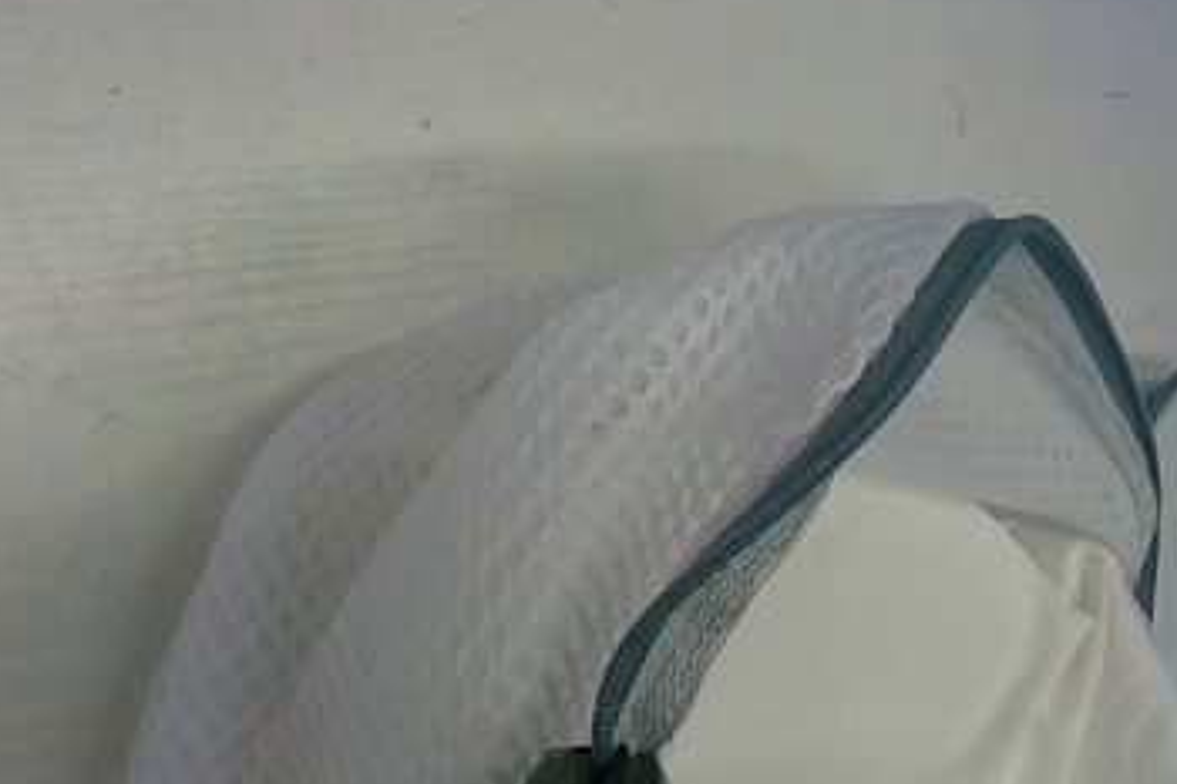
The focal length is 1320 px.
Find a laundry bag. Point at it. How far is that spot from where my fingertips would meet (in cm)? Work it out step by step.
Where the fingertips would meet: pixel (621, 769), depth ≈ 14.8 cm
Laundry bag: pixel (556, 523), depth ≈ 15.3 cm
Ahead = object depth - fingertip depth = 15.3 - 14.8 = 0.5 cm
Right of the fingertips ≈ -0.8 cm
Down from the fingertips ≈ -2.8 cm
Distance = √(ahead² + right² + down²) = √(0.5² + (-0.8)² + (-2.8)²) = 3.0 cm
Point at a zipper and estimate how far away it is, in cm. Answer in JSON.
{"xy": [976, 254], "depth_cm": 17.6}
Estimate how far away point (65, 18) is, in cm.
18.6
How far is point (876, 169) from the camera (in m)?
0.283
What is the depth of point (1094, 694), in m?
0.229
